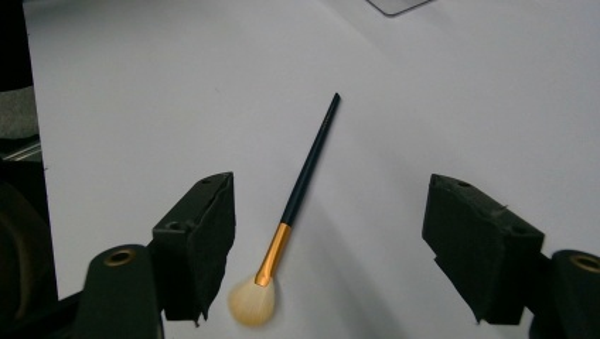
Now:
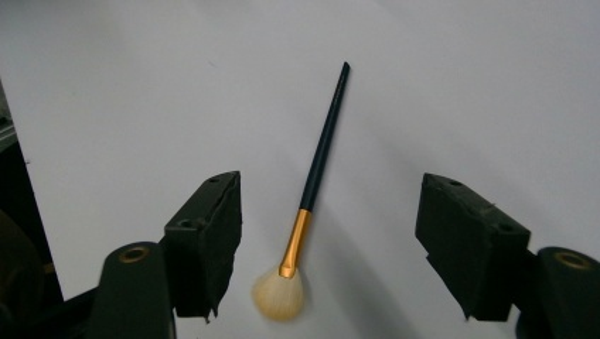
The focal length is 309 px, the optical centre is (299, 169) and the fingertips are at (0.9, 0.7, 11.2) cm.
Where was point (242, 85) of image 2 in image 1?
[242, 108]
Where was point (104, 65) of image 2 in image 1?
[125, 86]
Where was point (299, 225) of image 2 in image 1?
[278, 238]
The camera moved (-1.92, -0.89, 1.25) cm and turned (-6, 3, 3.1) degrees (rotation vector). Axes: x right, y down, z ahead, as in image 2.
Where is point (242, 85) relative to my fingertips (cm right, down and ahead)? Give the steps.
In image 1: (242, 108)
Lens distortion: small
Without the rotation = (242, 108) rotated by (6, -3, -3.1) degrees = (219, 76)
Parallax in x = 219 - 242 = -23 px
Pixels from centre = 219 - 299 = -80 px
Depth = (focal length * move right - pixels from centre * move ahead) / parallax = (309 * (-1.92) - (-80) * 1.25) / (-23) = (-593.28 - (-100)) / (-23) = -493.28 / (-23) = 21.4 cm
Right of the camera = (x - centre x) * depth / focal length = (242 - 299) * 21.4 / 309 = -3.9 cm
Down from the camera = (y - centre y) * depth / focal length = (85 - 169) * 21.4 / 309 = -5.8 cm
From the fingertips = (right, down, depth) - fingertips = (-3.9, -5.8, 21.4) - (0.9, 0.7, 11.2) = (-4.8, -6.5, 10.2) cm
Would the fingertips close on that exact spot? no
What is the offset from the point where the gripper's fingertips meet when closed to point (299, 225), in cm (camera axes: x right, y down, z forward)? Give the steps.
In image 1: (278, 238)
Lens distortion: small
Without the rotation = (278, 238) rotated by (6, -3, -3.1) degrees = (265, 206)
Parallax in x = 265 - 299 = -34 px
Pixels from centre = 265 - 299 = -34 px
Depth = (focal length * move right - pixels from centre * move ahead) / parallax = (309 * (-1.92) - (-34) * 1.25) / (-34) = (-593.28 - (-42.5)) / (-34) = -550.78 / (-34) = 16.2 cm
Right of the camera = (x - centre x) * depth / focal length = (299 - 299) * 16.2 / 309 = 0.0 cm
Down from the camera = (y - centre y) * depth / focal length = (225 - 169) * 16.2 / 309 = 2.9 cm
From the fingertips = (right, down, depth) - fingertips = (0.0, 2.9, 16.2) - (0.9, 0.7, 11.2) = (-0.9, 2.2, 5.0) cm
Would the fingertips close on that exact spot? no
